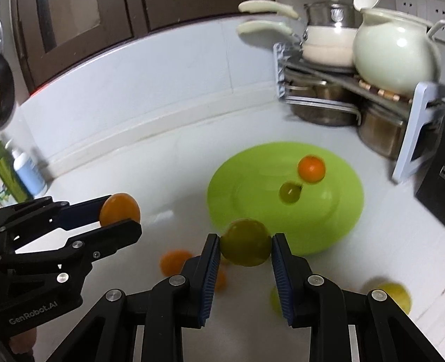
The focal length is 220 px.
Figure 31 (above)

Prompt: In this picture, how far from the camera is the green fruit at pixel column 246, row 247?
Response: 10.9 cm

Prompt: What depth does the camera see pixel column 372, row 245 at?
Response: 20.8 cm

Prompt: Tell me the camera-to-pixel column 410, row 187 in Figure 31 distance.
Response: 25.2 cm

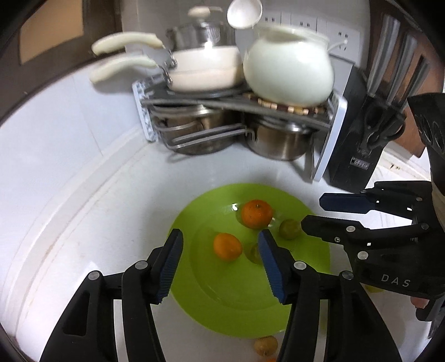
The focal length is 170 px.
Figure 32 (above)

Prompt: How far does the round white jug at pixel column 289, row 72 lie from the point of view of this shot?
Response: 17.7 cm

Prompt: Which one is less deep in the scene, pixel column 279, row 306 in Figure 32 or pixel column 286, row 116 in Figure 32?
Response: pixel column 279, row 306 in Figure 32

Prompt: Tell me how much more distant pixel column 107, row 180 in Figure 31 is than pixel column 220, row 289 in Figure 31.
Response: 21.5 cm

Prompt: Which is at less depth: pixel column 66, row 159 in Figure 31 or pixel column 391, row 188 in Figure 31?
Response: pixel column 391, row 188 in Figure 31

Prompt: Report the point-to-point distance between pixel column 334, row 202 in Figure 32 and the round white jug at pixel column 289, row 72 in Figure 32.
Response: 17.3 cm

